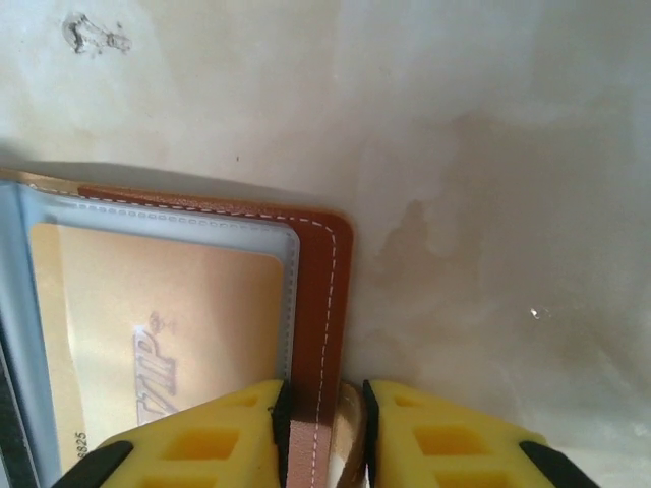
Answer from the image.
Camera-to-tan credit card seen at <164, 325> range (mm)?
91 millimeters

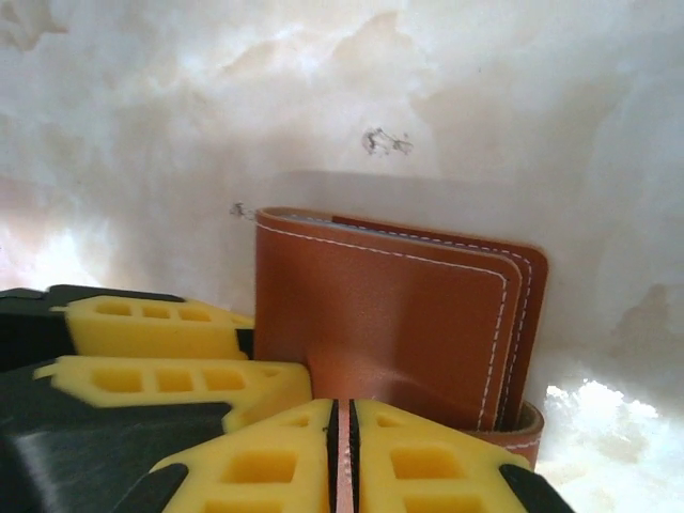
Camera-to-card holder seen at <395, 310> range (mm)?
101 millimeters

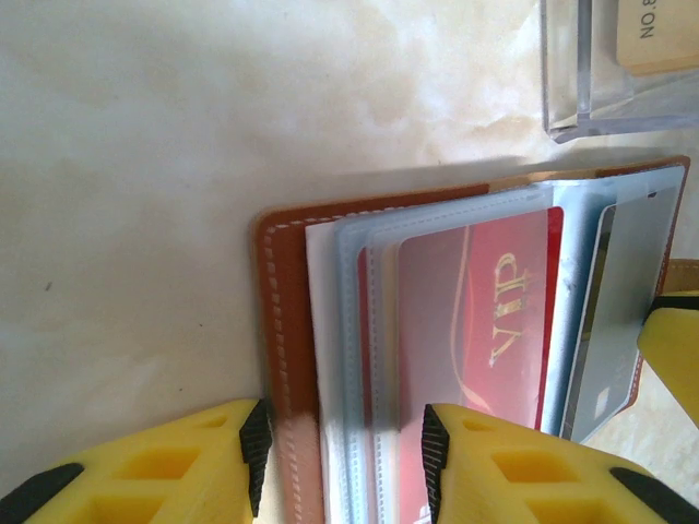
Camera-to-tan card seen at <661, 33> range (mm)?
104 millimeters

